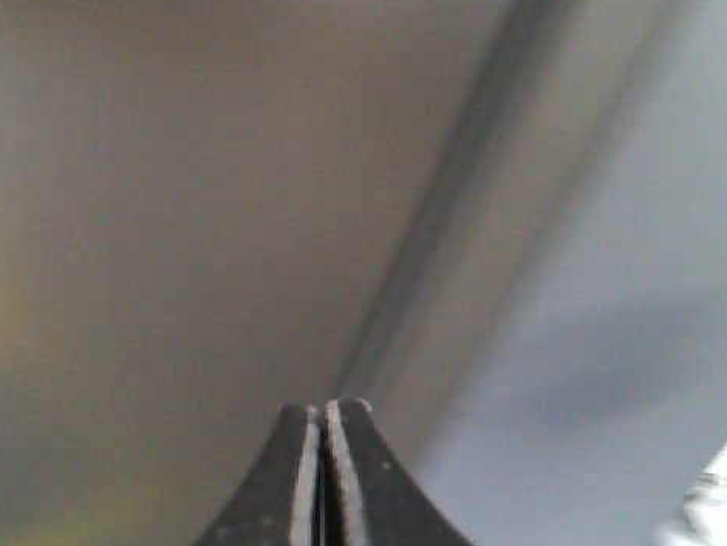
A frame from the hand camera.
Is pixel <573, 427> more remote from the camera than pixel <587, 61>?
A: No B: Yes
B: Yes
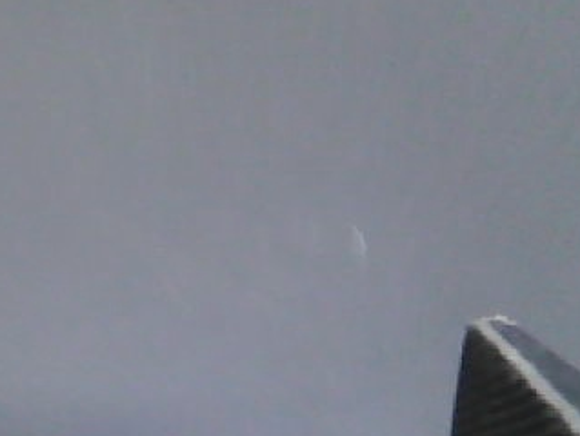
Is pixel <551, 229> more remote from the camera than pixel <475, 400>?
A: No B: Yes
B: Yes
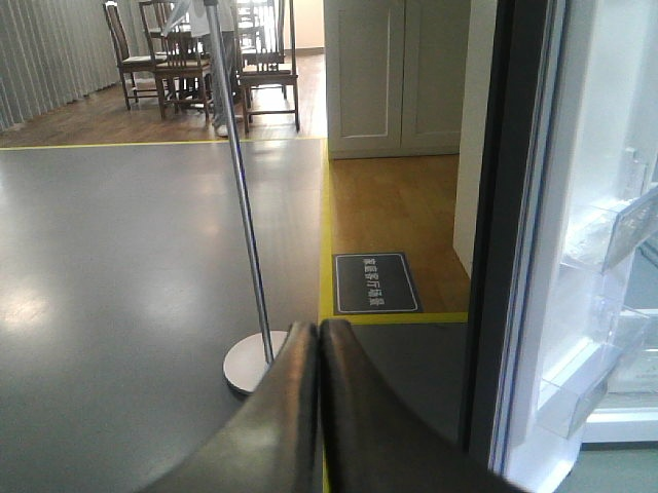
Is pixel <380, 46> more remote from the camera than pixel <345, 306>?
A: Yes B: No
A: Yes
